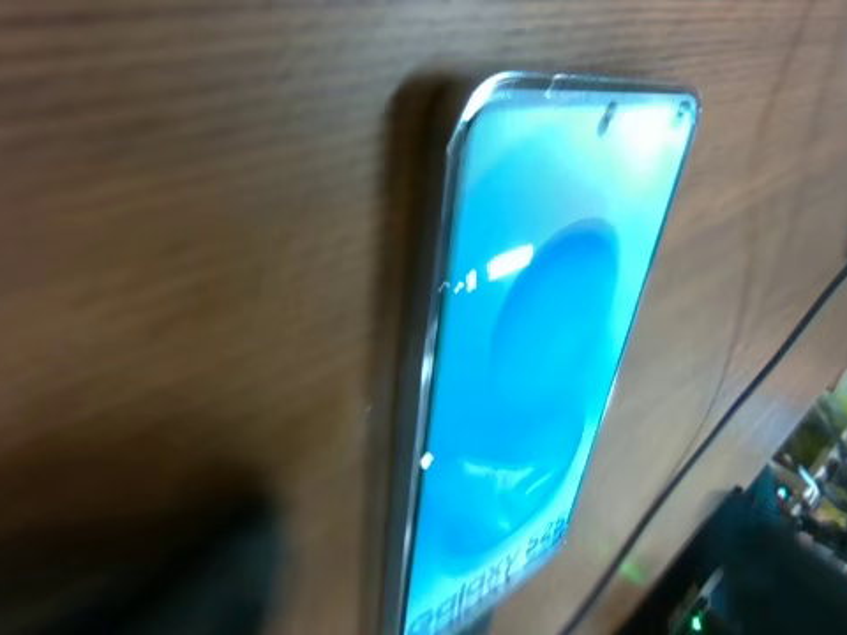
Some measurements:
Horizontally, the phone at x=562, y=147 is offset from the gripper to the right.
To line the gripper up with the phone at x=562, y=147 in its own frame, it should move 11 mm right and 56 mm up.
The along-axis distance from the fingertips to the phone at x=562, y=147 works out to 26 mm.
